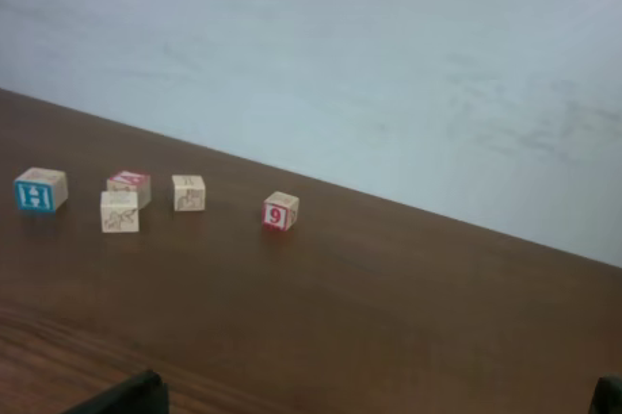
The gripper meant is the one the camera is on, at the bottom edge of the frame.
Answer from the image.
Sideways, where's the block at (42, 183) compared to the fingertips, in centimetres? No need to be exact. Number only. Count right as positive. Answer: -31
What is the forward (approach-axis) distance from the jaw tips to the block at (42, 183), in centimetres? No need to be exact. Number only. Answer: 32
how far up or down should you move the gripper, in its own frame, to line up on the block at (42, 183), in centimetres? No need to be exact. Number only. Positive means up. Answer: -5
